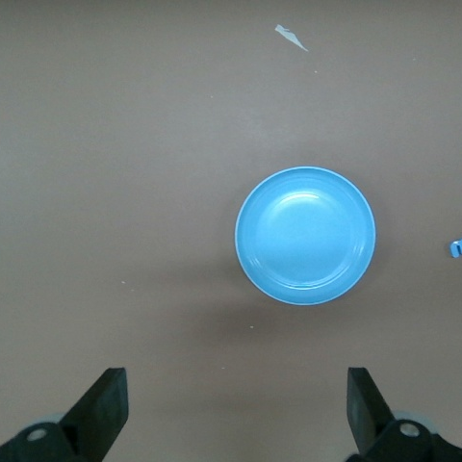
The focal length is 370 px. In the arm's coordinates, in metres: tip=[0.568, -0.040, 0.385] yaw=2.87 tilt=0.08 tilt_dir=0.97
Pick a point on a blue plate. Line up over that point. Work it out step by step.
Blue plate: pixel (304, 228)
Going straight down, the gripper lands at: (261, 235)
Offset right in the picture ≈ 0.063 m
Offset up in the picture ≈ 0.009 m
Picture right, in the arm's axes = (cos(yaw), sin(yaw)) = (cos(2.87), sin(2.87)) = (-0.963, 0.268)
Picture up, in the arm's axes = (-sin(yaw), cos(yaw)) = (-0.268, -0.963)
Move = offset right × picture right + offset up × picture up = 0.063 × (-0.963, 0.268) + 0.009 × (-0.268, -0.963) = (-0.063, 0.008) m
New position = tip + move = (0.568, -0.040) + (-0.063, 0.008) = (0.505, -0.032) m
Distance to move = √((-0.063)² + 0.008²) = 0.064 m
Lined up before the move (within 0.02 m)? 0.064 ≥ 0.02, so no
